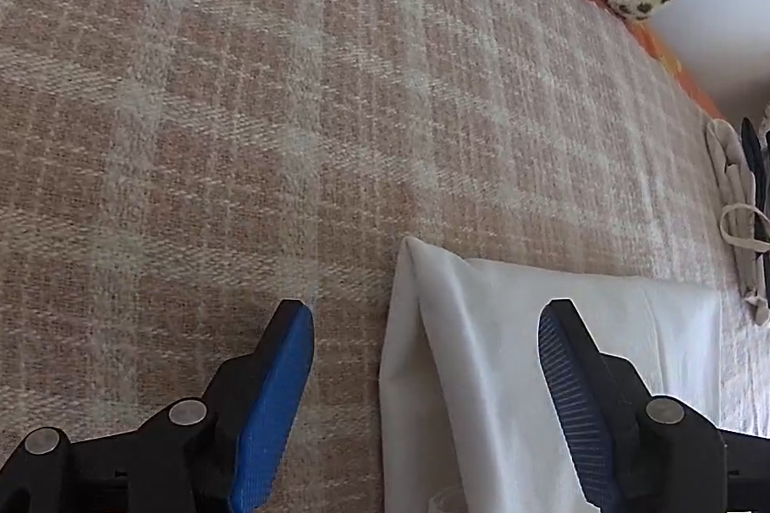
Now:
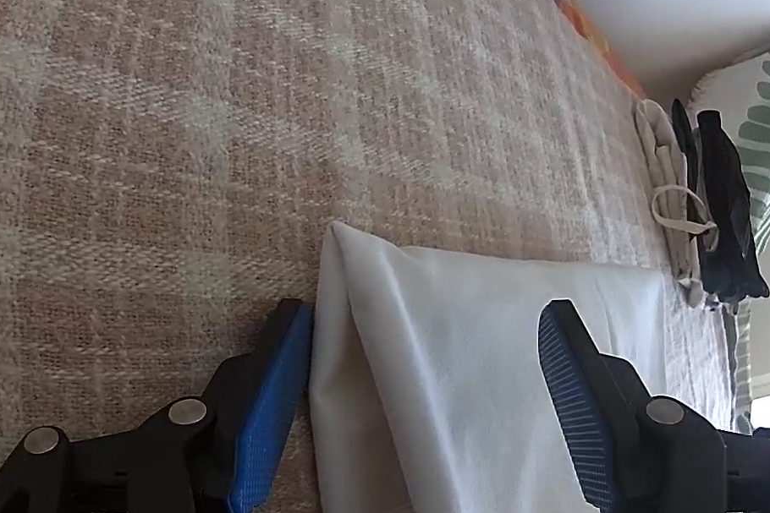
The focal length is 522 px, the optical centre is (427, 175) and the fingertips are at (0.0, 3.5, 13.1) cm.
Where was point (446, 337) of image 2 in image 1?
[500, 338]
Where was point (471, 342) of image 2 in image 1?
[522, 344]
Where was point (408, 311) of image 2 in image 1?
[468, 314]
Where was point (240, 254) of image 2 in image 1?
[328, 261]
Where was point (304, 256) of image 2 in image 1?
[382, 264]
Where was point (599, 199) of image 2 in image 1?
[664, 217]
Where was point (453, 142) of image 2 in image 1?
[520, 165]
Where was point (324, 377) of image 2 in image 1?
[392, 366]
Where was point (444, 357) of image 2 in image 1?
[497, 356]
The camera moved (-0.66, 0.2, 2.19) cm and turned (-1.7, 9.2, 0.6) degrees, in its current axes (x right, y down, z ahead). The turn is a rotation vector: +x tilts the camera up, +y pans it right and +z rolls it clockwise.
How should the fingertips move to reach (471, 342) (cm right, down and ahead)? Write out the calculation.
Same point in image 1: (522, 344)
Lens distortion: too large to triangulate
Depth by eye ≈ 13.5 cm
Right of the camera ≈ 1.2 cm
Down from the camera ≈ 4.5 cm
Offset = (right, down, depth) - fingertips = (1.2, 4.5, 13.5) - (0.0, 3.5, 13.1) = (1.2, 1.0, 0.4) cm
Would closing now pinch that exact spot? maybe
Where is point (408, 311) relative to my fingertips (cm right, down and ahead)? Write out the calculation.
Same point in image 1: (468, 314)
Lens distortion: too large to triangulate
Depth by eye ≈ 12.0 cm
Right of the camera = (x - centre x) × depth / focal length = (408 - 427) × 12.0 / 522 = -0.4 cm
Down from the camera = (y - centre y) × depth / focal length = (311 - 175) × 12.0 / 522 = 3.1 cm
Offset = (right, down, depth) - fingertips = (-0.4, 3.1, 12.0) - (0.0, 3.5, 13.1) = (-0.4, -0.4, -1.1) cm
Would closing now pinch that exact spot? yes
